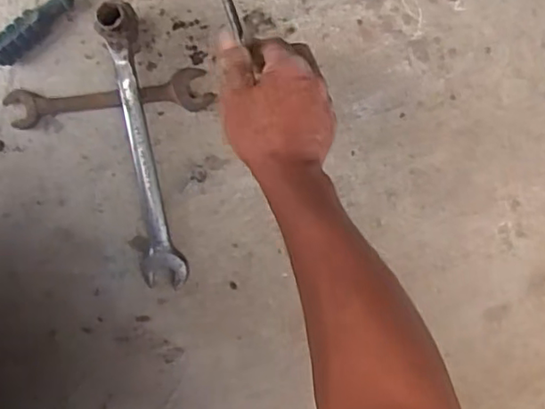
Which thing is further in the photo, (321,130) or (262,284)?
(262,284)

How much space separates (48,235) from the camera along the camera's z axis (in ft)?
1.96

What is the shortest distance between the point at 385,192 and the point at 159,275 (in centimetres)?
23.8

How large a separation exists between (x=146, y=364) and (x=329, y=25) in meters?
0.39

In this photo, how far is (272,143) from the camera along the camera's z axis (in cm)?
41.7

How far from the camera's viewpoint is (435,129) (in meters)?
0.60

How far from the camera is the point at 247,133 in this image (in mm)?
431

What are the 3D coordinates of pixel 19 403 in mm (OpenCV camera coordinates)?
(-255, 200, 603)

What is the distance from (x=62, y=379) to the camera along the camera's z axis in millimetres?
597

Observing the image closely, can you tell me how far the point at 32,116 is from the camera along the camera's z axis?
1.954ft

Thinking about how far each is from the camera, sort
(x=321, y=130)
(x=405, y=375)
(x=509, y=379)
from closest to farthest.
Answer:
(x=405, y=375)
(x=321, y=130)
(x=509, y=379)

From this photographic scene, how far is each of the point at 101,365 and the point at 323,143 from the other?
1.076 ft

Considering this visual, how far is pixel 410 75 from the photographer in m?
0.60

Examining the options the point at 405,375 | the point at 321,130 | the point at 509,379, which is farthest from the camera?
the point at 509,379

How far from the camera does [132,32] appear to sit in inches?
22.69

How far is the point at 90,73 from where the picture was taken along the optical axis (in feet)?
1.99

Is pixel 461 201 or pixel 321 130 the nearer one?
pixel 321 130

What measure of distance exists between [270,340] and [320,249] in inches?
9.55

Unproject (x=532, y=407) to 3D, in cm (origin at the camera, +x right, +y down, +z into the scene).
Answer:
(25.5, 19.9, 57.9)

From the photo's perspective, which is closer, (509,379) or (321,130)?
(321,130)

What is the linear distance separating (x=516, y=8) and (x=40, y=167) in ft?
1.68

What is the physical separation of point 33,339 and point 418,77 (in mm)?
466

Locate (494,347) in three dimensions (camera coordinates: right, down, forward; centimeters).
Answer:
(21.7, 14.0, 57.6)
